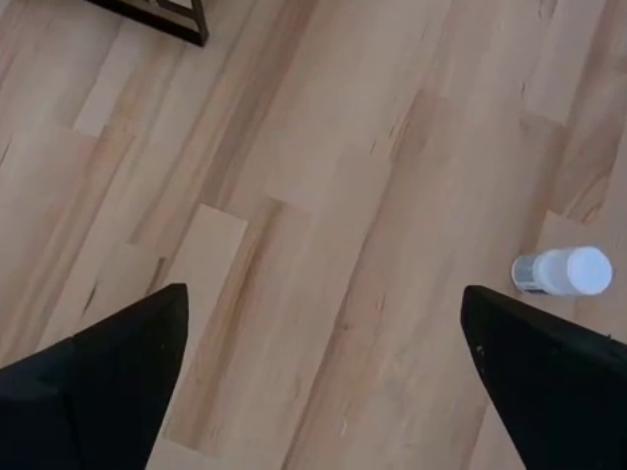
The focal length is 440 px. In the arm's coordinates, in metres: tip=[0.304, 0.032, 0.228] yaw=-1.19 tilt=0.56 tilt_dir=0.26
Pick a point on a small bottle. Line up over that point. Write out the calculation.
Small bottle: at (568, 271)
Spot straight below the gripper: (285, 320)
Offset right in the image ≈ 0.192 m
Offset up in the image ≈ 0.031 m
Image right, in the arm's axes = (cos(yaw), sin(yaw)) = (cos(-1.19), sin(-1.19)) = (0.372, -0.928)
Image up, in the arm's axes = (-sin(yaw), cos(yaw)) = (0.928, 0.372)
Move = offset right · image right + offset up · image up = 0.192 · (0.372, -0.928) + 0.031 · (0.928, 0.372) = (0.100, -0.167) m
Goal = tip + move = (0.304, 0.032) + (0.100, -0.167) = (0.404, -0.135) m
Length of the move = √(0.100² + (-0.167)²) = 0.195 m
Lined up to begin with (within 0.02 m)? 0.195 ≥ 0.02, so no
